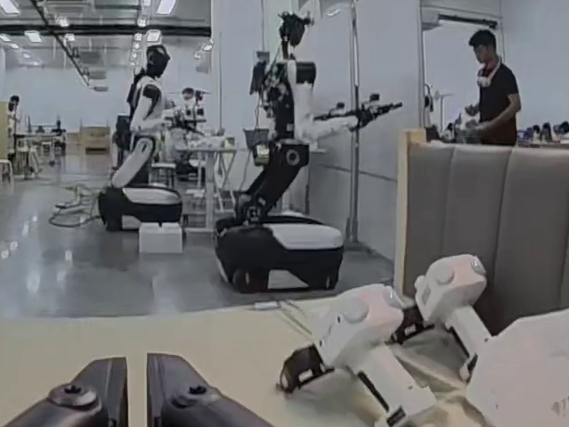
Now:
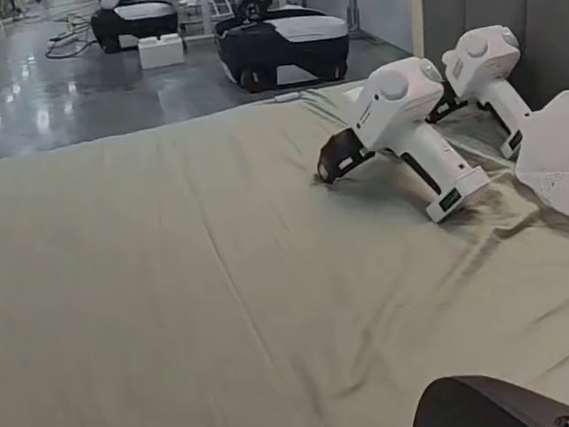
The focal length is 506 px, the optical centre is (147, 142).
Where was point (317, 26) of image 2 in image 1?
[313, 235]
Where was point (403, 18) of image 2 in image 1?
[393, 236]
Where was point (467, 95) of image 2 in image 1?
[434, 319]
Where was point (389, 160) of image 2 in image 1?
[347, 377]
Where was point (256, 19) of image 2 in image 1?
[256, 221]
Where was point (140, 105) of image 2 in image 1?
[131, 287]
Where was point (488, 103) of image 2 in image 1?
[452, 328]
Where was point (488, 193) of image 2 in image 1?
[435, 413]
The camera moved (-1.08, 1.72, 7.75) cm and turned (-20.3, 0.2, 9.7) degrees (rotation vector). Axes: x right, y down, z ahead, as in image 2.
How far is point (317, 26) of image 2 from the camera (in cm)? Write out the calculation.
Same point in image 1: (313, 235)
Lens distortion: too large to triangulate
Estimated depth ≈ 251.4 cm
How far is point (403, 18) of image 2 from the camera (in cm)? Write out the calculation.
Same point in image 1: (393, 236)
Lens distortion: too large to triangulate
Estimated depth ≈ 263.8 cm
